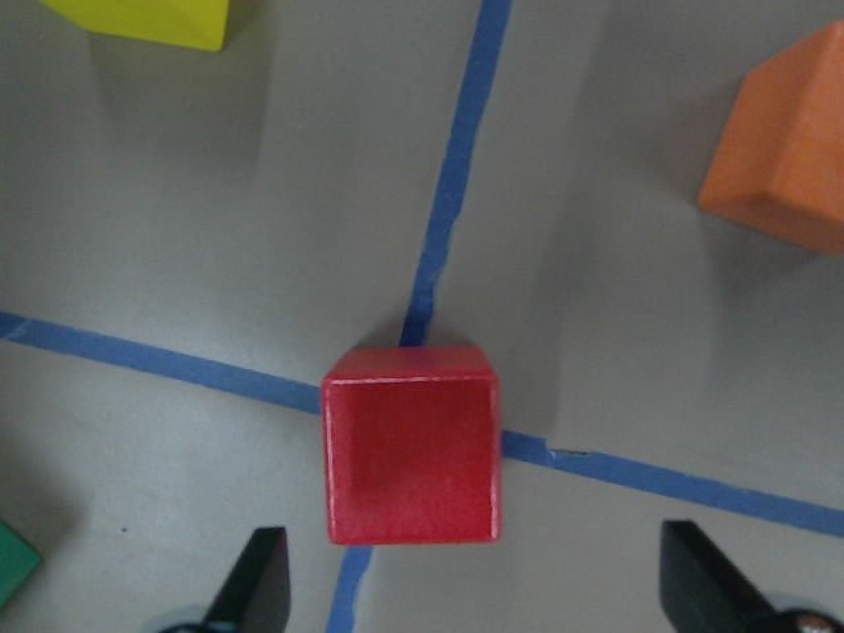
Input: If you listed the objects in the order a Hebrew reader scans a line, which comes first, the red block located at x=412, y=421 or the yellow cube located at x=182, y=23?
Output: The red block
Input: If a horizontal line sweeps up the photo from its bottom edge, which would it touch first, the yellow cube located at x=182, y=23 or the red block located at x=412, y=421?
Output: The red block
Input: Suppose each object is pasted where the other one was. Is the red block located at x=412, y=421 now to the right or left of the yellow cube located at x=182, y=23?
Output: Left
